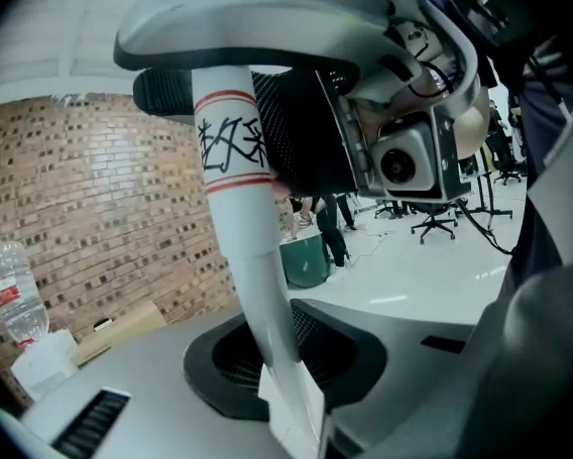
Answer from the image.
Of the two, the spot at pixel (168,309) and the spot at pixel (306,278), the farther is the spot at pixel (306,278).
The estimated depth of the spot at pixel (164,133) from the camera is 1.00 m.
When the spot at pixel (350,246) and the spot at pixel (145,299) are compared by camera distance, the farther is the spot at pixel (350,246).
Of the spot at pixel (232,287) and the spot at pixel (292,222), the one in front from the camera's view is the spot at pixel (232,287).
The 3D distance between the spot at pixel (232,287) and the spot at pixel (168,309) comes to 0.60 m.
